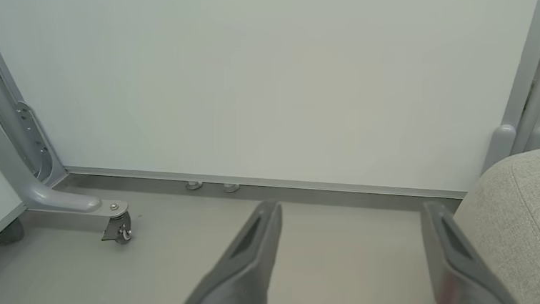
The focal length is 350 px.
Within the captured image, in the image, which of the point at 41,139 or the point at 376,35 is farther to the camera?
the point at 41,139

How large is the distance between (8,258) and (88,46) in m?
0.493

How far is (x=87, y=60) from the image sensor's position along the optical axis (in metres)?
0.803

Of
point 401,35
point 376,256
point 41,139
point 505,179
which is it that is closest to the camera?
point 505,179

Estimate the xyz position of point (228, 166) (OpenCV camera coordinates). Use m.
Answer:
(-0.093, 0.033, 0.846)

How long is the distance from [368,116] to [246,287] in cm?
64.3

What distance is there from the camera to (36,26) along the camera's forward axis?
79.6cm

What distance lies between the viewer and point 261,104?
74.2 cm

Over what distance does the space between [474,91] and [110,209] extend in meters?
0.780

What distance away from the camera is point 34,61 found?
33.16 inches

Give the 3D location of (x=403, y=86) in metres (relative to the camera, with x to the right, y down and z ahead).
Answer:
(0.244, -0.122, 0.640)

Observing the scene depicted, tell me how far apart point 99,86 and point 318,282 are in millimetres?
603

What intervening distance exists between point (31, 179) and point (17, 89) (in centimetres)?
20.4

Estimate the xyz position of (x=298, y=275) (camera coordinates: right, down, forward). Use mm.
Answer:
(53, 242, 679)

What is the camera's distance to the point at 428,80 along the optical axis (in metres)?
0.622

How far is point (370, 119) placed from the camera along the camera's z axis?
68.9 cm

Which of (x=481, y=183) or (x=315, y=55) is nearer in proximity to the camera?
(x=481, y=183)

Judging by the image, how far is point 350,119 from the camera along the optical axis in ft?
2.303

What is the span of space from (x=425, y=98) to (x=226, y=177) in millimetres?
475

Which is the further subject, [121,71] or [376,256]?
[121,71]

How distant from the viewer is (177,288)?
0.695 meters

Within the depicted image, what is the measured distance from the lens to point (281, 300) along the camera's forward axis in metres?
0.629

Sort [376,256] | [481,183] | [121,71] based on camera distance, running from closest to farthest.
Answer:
[481,183] → [376,256] → [121,71]
